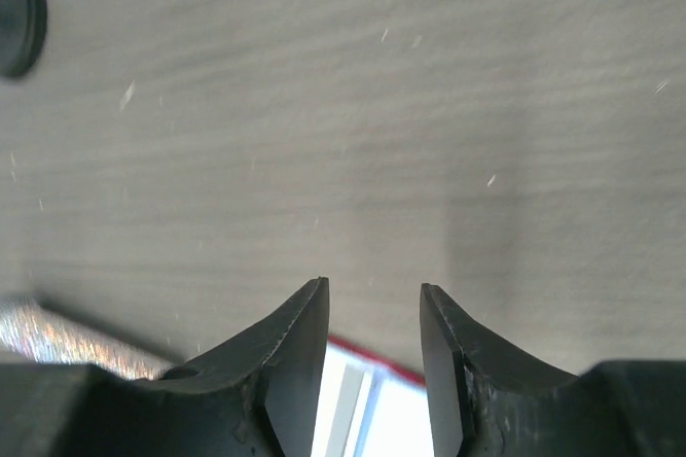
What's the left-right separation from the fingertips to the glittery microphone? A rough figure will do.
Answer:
31 centimeters left
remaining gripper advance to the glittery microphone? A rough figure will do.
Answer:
10 centimeters
